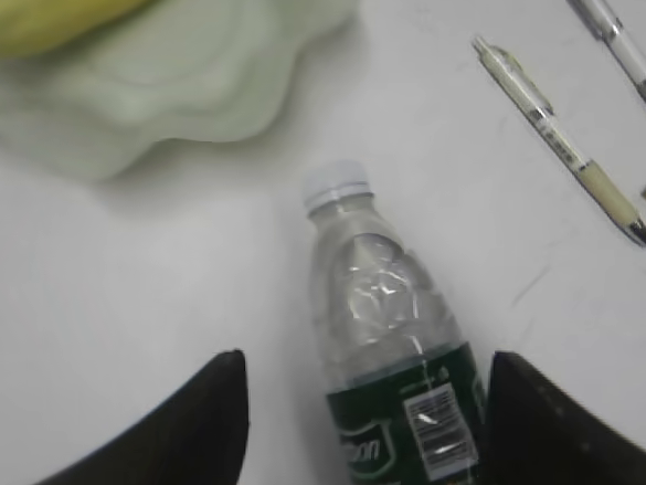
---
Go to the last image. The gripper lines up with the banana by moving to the left.
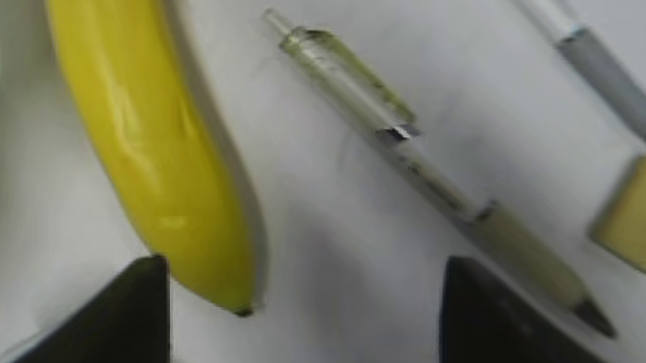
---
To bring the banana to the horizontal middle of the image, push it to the right.
